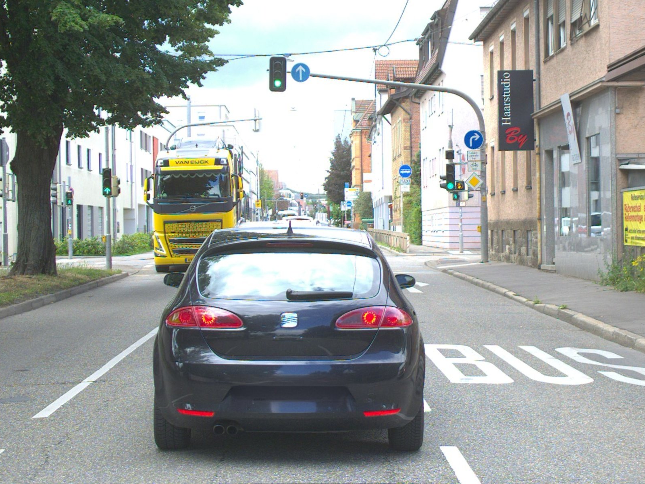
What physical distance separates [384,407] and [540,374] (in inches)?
227

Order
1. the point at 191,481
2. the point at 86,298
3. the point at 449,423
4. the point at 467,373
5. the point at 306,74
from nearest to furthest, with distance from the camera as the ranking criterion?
the point at 191,481 → the point at 449,423 → the point at 467,373 → the point at 86,298 → the point at 306,74

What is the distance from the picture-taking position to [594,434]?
989 cm

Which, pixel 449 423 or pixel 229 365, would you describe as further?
pixel 449 423

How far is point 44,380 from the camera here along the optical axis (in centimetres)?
1359

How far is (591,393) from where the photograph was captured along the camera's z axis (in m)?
12.3

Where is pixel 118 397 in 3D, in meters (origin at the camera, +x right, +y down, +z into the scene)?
(-1.76, 1.33, 11.91)

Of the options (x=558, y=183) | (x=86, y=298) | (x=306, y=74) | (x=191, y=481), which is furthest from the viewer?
(x=306, y=74)

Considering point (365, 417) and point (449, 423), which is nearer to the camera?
point (365, 417)

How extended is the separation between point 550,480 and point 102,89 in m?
25.7

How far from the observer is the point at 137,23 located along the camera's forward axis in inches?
1265

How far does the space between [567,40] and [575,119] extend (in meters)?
2.04

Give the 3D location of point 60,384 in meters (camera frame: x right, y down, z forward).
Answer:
(-2.47, 1.33, 13.02)

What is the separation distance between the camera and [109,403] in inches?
452

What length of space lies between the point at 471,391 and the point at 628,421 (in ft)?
6.03

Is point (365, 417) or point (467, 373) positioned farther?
point (467, 373)

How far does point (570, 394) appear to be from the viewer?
40.0ft

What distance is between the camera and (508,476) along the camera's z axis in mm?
8271

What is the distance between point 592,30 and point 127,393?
2041 cm

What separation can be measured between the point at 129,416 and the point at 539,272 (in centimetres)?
2386

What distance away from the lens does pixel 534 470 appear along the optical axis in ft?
27.9

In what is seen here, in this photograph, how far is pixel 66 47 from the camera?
29014 millimetres

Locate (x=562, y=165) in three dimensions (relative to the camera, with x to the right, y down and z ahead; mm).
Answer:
(5847, -1858, 33695)
